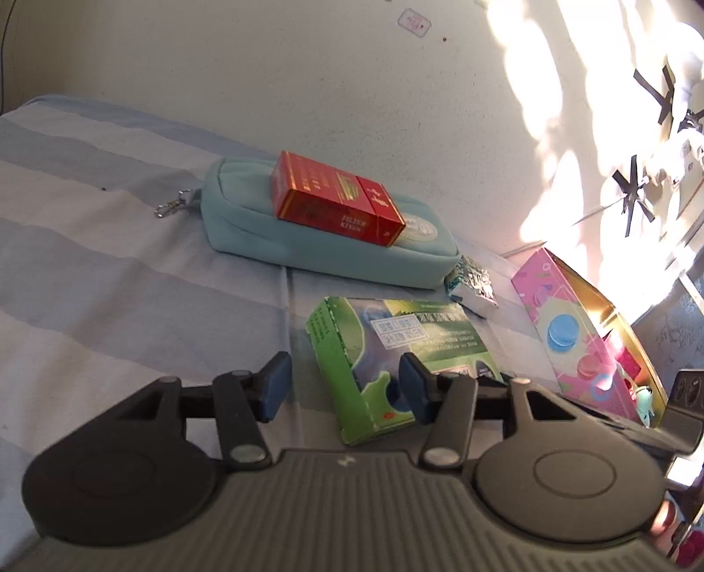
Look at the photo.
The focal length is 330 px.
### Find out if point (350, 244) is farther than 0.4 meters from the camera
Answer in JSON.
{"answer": false}

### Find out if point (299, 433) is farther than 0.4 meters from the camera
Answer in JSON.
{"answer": false}

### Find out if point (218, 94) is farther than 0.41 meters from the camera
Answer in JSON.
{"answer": false}

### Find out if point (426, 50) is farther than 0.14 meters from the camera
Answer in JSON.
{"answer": true}

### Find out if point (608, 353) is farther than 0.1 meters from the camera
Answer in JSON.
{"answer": true}

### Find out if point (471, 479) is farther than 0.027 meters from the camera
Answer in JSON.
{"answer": true}

